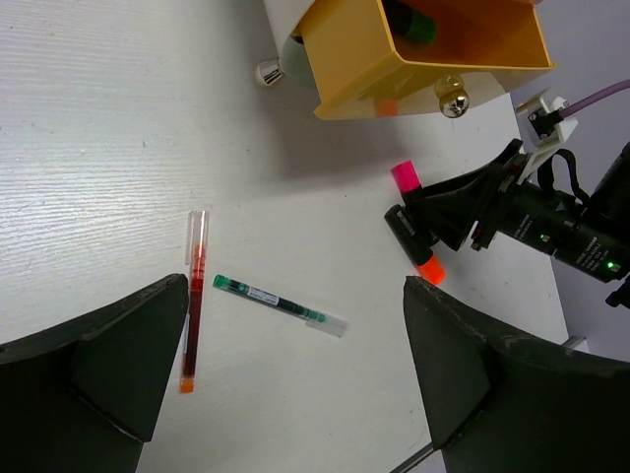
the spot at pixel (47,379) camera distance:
2.8 inches
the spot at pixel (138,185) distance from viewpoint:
11.6 inches
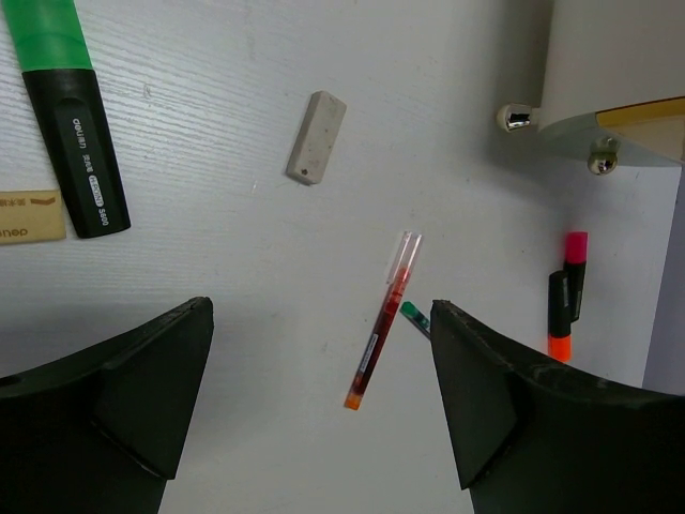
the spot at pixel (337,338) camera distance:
11.8 inches
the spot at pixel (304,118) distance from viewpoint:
10.2 inches
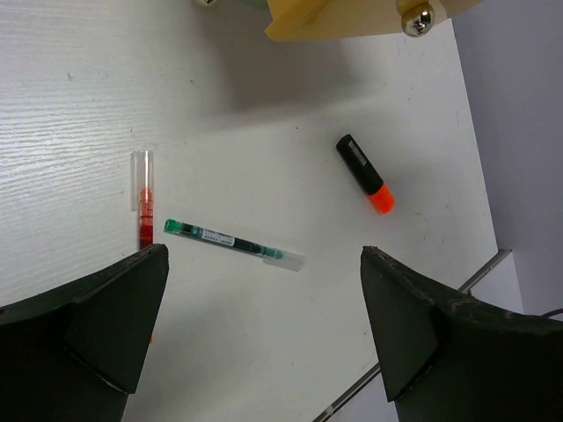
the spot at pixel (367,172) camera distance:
15.5 inches
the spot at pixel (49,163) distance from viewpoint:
8.8 inches
